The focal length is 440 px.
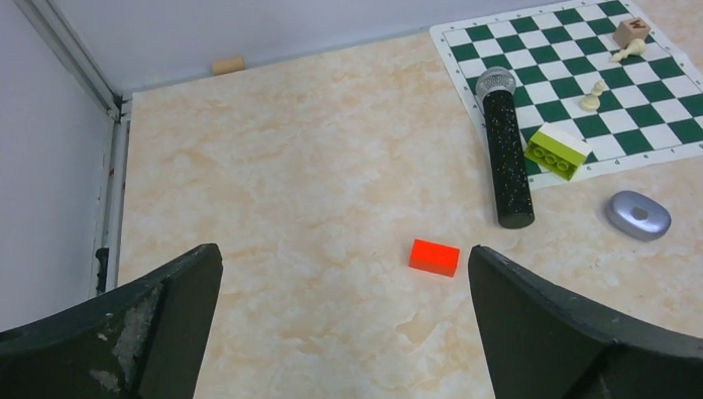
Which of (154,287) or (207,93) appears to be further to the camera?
(207,93)

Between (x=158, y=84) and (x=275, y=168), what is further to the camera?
(x=158, y=84)

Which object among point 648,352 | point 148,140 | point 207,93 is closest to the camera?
point 648,352

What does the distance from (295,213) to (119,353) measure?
18.14 inches

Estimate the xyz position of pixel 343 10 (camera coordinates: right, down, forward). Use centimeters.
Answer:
(-1.3, -29.7, 68.5)

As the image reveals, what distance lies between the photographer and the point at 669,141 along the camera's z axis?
56.1 cm

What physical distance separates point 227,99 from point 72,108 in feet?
0.72

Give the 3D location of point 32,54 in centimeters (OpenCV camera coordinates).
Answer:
(-41.3, -18.8, 54.8)

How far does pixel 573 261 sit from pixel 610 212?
0.239 ft

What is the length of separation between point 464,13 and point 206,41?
0.43m

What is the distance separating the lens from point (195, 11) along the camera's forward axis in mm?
631

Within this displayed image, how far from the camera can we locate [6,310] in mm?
415

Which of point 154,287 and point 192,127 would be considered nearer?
point 154,287

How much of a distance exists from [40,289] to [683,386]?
1.872ft

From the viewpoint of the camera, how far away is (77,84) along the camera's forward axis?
642mm

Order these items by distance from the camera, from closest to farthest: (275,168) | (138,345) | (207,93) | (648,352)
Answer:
(648,352), (138,345), (275,168), (207,93)

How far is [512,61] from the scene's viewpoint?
2.160ft

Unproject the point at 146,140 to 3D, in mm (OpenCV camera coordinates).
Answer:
(-299, -85, 625)

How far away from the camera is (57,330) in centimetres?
7.3

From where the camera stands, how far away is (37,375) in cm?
6.0

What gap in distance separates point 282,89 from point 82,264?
1.206 feet

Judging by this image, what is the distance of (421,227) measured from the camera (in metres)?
0.52

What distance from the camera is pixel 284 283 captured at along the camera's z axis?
492mm
